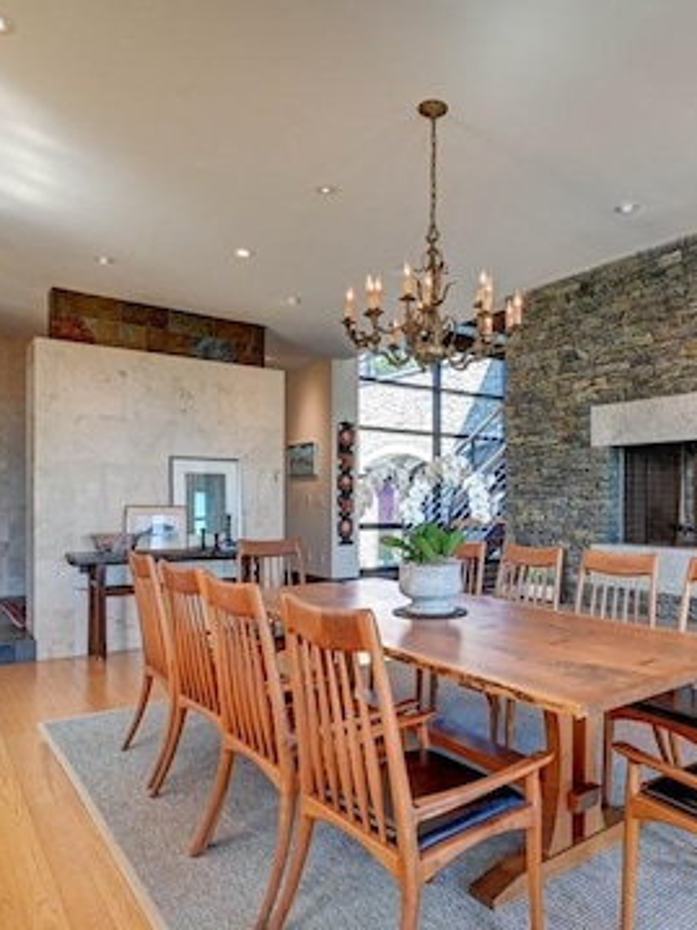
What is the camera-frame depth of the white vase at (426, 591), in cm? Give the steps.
Edge pixels: (399, 587), (462, 587)
Physical size across the view ≈ 25.7 cm
Apparent size = 462 − 399 = 63 px
Focal length ≈ 680 px
Distance from the camera = focal length × physical size / apparent size = 680 × 25.7 / 63 = 277.4 cm
